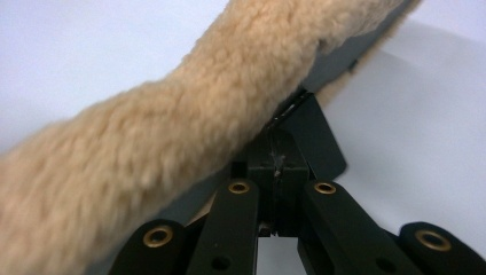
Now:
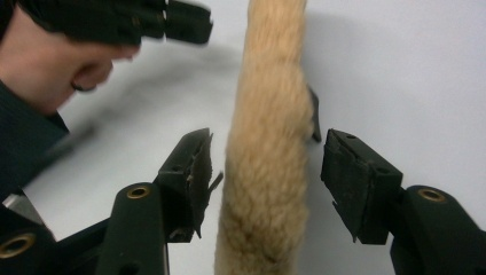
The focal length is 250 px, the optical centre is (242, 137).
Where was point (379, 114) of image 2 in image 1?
[393, 169]
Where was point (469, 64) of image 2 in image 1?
out of view
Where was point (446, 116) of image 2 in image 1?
[482, 186]
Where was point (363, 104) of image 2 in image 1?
[372, 152]
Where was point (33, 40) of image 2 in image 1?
out of view
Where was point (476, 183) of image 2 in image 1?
out of view
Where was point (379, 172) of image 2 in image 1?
on the gripper
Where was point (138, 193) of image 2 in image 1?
on the gripper
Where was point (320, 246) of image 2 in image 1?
out of view
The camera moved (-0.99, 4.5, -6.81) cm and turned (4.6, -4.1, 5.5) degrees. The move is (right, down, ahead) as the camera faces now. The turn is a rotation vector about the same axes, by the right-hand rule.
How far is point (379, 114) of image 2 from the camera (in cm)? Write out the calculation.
Same point in image 1: (393, 169)
Lens distortion: small
With the camera's turn undone = (393, 169) rotated by (-4.6, 4.1, -5.5) degrees = (424, 175)
Parallax in y = 175 - 114 = 61 px
Pixels from centre = 175 - 137 = 38 px
Depth = (focal length * move down - pixels from centre * move ahead) / parallax = (250 * 4.5 - 38 * (-6.81)) / 61 = (1125 - (-258.78)) / 61 = 1383.78 / 61 = 22.7 cm
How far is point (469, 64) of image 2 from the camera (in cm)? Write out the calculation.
Same point in image 1: out of view, so can't triangulate
Estimated depth ~ 22.9 cm
